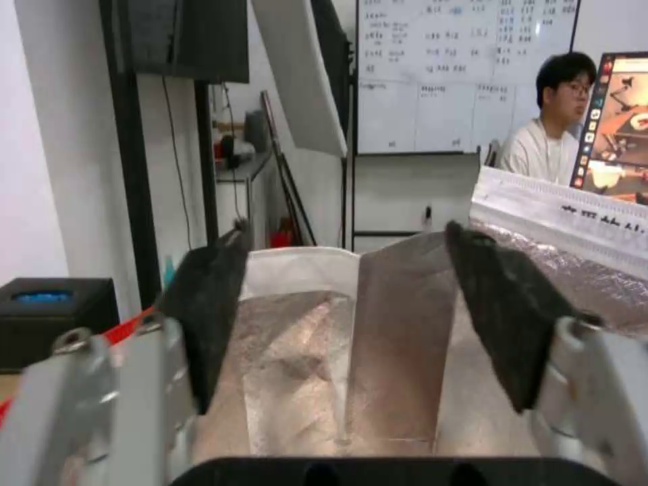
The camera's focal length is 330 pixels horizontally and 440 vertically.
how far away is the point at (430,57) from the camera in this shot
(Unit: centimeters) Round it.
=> 252 cm.
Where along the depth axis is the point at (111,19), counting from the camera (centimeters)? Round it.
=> 60 cm.
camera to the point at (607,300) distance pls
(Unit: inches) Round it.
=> 9 in.
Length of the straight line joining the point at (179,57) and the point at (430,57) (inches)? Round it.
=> 87 in.
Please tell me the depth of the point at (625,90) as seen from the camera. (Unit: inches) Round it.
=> 39 in.
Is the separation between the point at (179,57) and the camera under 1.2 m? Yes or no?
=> Yes.
